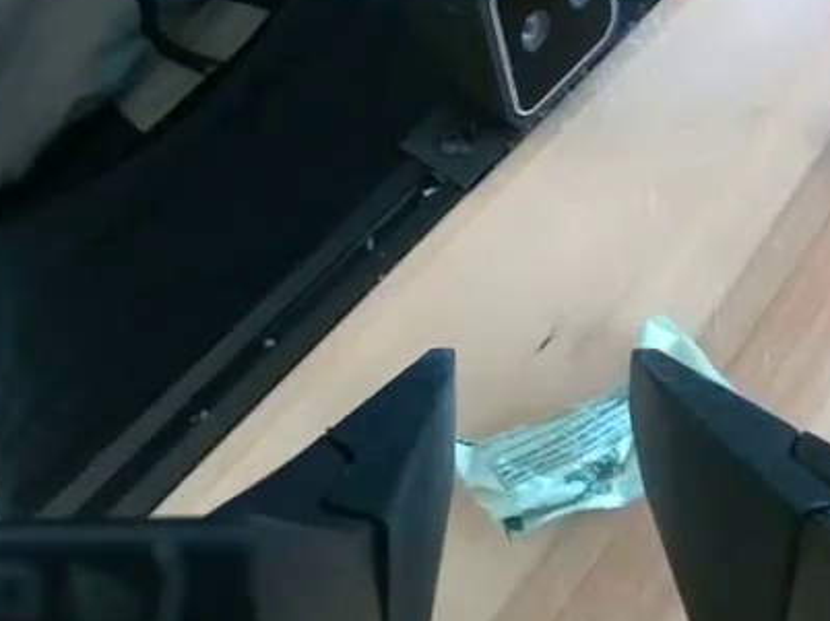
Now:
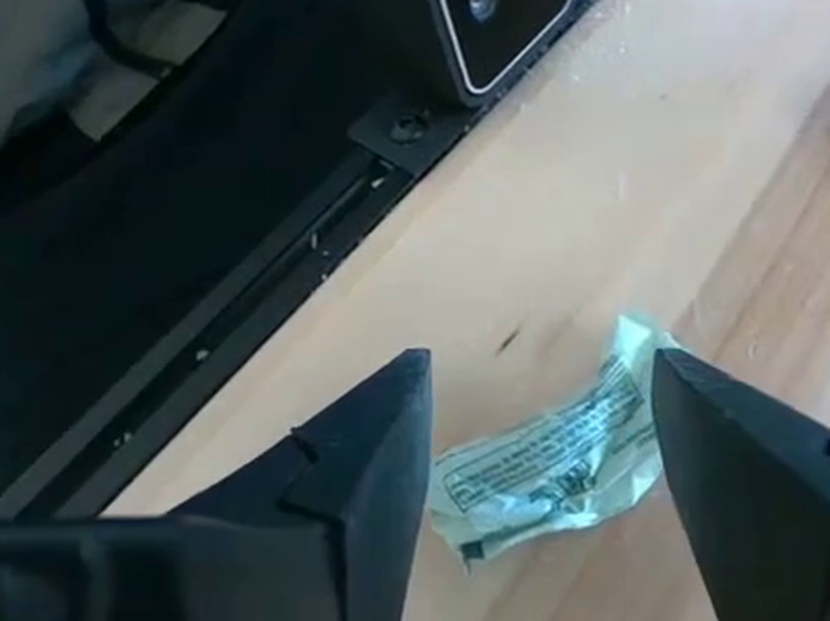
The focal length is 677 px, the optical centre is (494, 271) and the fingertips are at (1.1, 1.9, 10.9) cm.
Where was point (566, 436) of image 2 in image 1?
[599, 427]
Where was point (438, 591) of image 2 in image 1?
[481, 559]
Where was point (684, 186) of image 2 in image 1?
[709, 205]
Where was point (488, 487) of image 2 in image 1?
[529, 469]
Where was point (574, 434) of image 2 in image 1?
[606, 426]
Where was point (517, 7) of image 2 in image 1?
[563, 38]
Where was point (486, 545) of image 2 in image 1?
[525, 520]
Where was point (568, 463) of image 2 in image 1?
[600, 450]
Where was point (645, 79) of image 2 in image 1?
[676, 102]
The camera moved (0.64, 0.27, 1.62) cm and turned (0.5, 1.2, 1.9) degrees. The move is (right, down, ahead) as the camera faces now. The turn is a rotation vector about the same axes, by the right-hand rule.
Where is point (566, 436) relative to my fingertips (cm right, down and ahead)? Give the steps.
Same point in image 1: (599, 427)
Lens distortion: small
Without the rotation = (599, 427) rotated by (-0.5, -1.2, -1.9) degrees = (590, 429)
Shift in x = 590 - 566 = 24 px
Pixels from centre = 590 - 494 = 96 px
Depth = (focal length · move right - pixels from centre · move ahead) / shift = (677 · 0.64 - 96 · 1.62) / 24 = (433.28 - 155.52) / 24 = 277.76 / 24 = 11.6 cm
Right of the camera = (x - centre x) · depth / focal length = (566 - 494) · 11.6 / 677 = 1.2 cm
Down from the camera = (y - centre y) · depth / focal length = (436 - 271) · 11.6 / 677 = 2.8 cm
Offset = (right, down, depth) - fingertips = (1.2, 2.8, 11.6) - (1.1, 1.9, 10.9) = (0.1, 0.9, 0.7) cm
Between the fingers? maybe
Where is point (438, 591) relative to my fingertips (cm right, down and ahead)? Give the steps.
Same point in image 1: (481, 559)
Lens distortion: small
Without the rotation = (481, 559) rotated by (-0.5, -1.2, -1.9) degrees = (476, 567)
Shift in x = 476 - 438 = 38 px
Pixels from centre = 476 - 494 = -18 px
Depth = (focal length · move right - pixels from centre · move ahead) / shift = (677 · 0.64 - (-18) · 1.62) / 38 = (433.28 - (-29.16)) / 38 = 462.44 / 38 = 12.2 cm
Right of the camera = (x - centre x) · depth / focal length = (438 - 494) · 12.2 / 677 = -1.0 cm
Down from the camera = (y - centre y) · depth / focal length = (591 - 271) · 12.2 / 677 = 5.8 cm
Offset = (right, down, depth) - fingertips = (-1.0, 5.8, 12.2) - (1.1, 1.9, 10.9) = (-2.1, 3.9, 1.3) cm
Between the fingers? no
